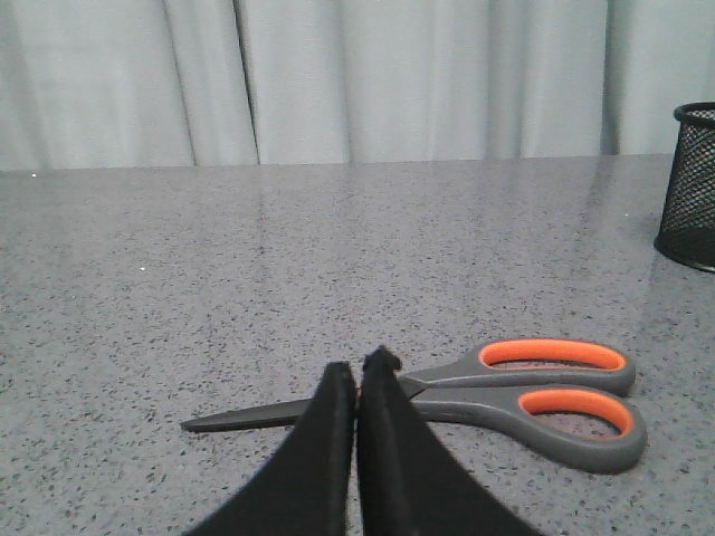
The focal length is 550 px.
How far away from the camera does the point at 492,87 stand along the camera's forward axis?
0.623m

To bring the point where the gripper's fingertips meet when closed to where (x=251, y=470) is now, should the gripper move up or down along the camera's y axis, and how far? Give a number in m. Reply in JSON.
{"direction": "down", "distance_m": 0.054}

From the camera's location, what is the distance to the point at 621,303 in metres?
0.328

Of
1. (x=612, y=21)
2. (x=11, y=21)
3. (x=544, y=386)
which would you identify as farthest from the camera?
(x=612, y=21)

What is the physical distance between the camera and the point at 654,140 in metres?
0.644

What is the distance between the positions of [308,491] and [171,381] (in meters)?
0.219

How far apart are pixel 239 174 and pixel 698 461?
1.624 feet

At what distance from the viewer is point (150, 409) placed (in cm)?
25.0

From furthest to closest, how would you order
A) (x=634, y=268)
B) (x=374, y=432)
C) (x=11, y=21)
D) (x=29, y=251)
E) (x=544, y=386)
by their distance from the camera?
(x=11, y=21)
(x=29, y=251)
(x=634, y=268)
(x=544, y=386)
(x=374, y=432)

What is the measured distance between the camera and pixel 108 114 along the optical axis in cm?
60.7

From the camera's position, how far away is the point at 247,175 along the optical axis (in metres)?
0.598

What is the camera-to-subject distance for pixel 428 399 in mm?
237

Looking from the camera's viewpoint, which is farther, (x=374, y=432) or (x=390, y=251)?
(x=390, y=251)

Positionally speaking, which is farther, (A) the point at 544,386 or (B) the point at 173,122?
(B) the point at 173,122

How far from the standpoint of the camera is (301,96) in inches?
23.73

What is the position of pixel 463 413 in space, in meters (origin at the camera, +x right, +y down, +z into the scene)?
(0.044, 0.071, 0.234)

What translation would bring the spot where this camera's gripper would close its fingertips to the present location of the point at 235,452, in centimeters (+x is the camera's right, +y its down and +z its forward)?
(-4.9, 5.1, 10.8)

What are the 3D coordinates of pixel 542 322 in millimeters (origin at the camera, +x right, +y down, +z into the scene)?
(103, 43, 311)

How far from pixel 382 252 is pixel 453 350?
13.0cm

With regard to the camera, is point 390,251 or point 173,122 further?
point 173,122

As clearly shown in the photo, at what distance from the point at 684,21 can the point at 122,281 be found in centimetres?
60.9

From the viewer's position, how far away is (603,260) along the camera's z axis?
38.2 centimetres

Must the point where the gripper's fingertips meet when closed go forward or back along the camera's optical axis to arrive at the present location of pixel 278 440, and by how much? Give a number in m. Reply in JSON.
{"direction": "forward", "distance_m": 0.113}

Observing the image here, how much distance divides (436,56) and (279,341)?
1.327 feet

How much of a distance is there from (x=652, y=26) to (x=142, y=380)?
612 mm

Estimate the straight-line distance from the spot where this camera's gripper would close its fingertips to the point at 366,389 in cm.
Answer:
1.8

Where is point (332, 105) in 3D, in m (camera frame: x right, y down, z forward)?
(-0.029, -0.155, 0.611)
